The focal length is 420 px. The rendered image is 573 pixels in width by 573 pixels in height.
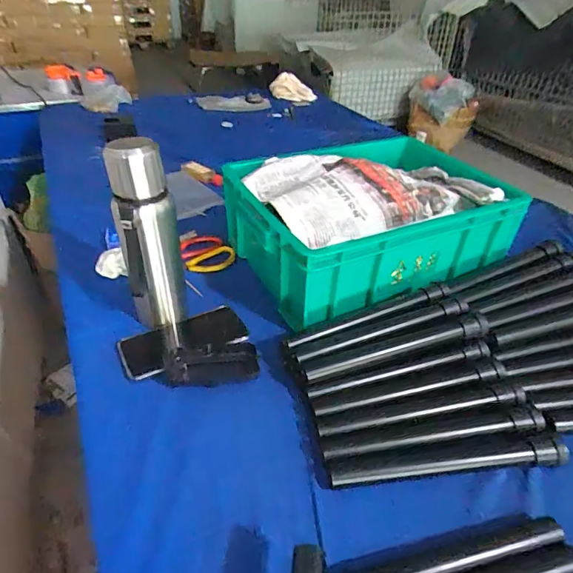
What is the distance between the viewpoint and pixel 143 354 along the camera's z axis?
1.788ft

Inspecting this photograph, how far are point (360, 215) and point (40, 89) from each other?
4.758 feet

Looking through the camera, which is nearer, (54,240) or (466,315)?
(466,315)

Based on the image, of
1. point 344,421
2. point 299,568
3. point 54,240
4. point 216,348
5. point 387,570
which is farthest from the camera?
point 54,240

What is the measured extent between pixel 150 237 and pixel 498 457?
45.7 centimetres

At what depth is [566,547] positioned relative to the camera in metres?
0.365

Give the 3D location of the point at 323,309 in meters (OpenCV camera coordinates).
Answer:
(0.051, 0.032, 0.573)

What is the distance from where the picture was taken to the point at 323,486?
16.26 inches

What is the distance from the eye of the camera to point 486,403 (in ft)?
1.577

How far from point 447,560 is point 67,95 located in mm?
1707

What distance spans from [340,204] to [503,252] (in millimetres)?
312

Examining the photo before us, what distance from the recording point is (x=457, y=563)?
14.00 inches

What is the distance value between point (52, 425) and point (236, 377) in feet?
3.296

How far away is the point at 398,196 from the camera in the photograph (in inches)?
24.81

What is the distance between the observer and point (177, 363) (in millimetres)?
531

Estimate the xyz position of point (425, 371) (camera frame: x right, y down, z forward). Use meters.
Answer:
(0.171, 0.104, 0.515)

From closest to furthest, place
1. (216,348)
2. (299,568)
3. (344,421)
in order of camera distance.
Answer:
(299,568), (344,421), (216,348)

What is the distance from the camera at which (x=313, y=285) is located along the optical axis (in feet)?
1.740

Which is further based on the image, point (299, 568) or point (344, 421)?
point (344, 421)

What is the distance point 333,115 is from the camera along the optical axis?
1.364 m

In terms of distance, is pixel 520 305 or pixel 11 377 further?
pixel 11 377

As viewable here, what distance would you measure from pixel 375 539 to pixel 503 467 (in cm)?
15.6

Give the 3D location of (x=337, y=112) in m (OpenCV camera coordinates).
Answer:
(0.169, -0.570, 1.377)
